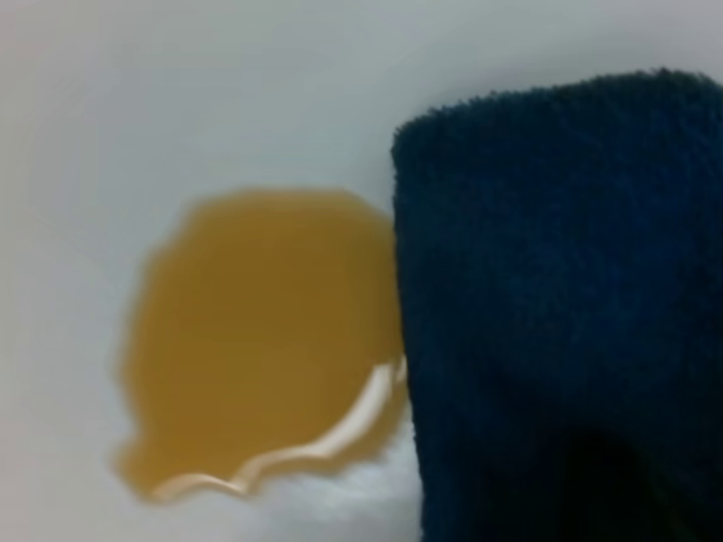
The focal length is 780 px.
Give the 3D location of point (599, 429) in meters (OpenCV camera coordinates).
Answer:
(0.035, 0.023, 0.117)

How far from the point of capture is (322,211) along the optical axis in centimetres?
13.1

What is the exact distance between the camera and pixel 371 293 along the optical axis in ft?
0.43

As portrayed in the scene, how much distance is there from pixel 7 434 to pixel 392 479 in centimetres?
6.5

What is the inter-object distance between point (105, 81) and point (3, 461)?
0.07m

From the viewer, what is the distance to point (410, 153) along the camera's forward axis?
12.6 cm

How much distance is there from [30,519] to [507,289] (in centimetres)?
8.7

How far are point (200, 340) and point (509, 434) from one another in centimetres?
5.2

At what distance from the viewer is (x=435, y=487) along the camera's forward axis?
12.4 cm

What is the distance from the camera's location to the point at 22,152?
133 millimetres

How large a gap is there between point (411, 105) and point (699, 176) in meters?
0.04

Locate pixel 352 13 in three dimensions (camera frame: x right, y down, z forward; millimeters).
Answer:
(-2, -43, 132)

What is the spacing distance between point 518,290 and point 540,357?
10 mm

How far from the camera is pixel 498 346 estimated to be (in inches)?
4.73

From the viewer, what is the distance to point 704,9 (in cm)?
13.0

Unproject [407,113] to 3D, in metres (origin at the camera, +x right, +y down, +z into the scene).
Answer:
(0.008, -0.026, 0.131)

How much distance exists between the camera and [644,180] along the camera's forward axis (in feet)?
0.39

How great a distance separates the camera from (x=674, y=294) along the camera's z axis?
11.7cm
